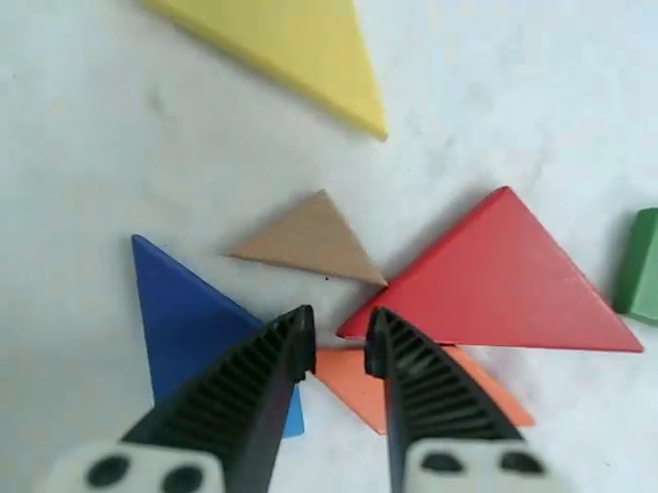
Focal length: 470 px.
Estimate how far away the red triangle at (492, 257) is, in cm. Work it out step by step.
Actual size ≈ 5.0 cm
Edge pixels: (489, 345), (496, 190)
Apparent size = √((496 − 489)² + (345 − 190)²) = 155 px
Distance = focal length × actual size ÷ apparent size = 470 × 5.0 ÷ 155 = 15.2 cm
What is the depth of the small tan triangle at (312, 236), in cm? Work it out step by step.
Actual size ≈ 2.6 cm
Edge pixels: (305, 270), (322, 190)
Apparent size = √((322 − 305)² + (270 − 190)²) = 82 px
Distance = focal length × actual size ÷ apparent size = 470 × 2.6 ÷ 82 = 14.9 cm
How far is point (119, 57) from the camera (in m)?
0.146
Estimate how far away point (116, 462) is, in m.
0.076
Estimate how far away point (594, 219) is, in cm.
16.2
